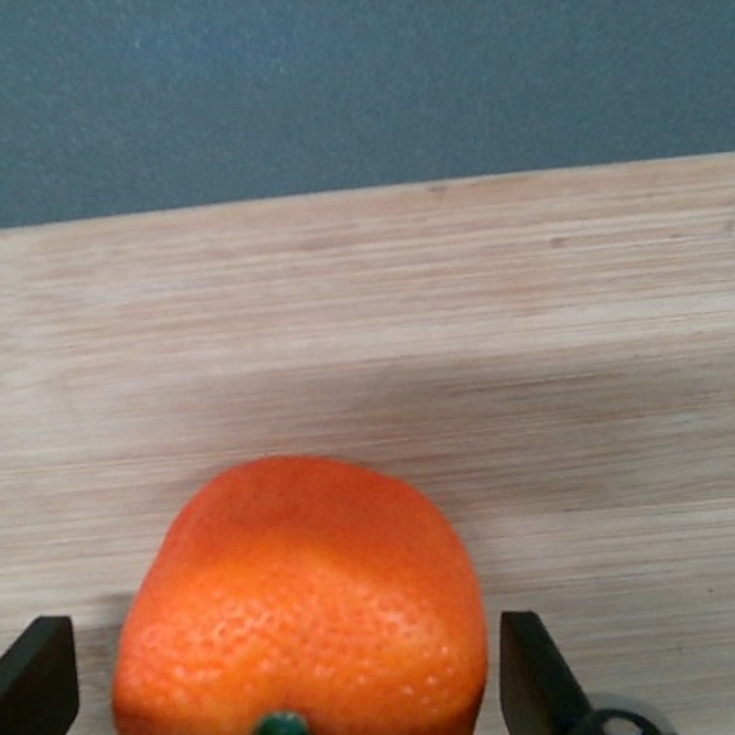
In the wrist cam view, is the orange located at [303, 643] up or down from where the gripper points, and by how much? up 2.9 centimeters
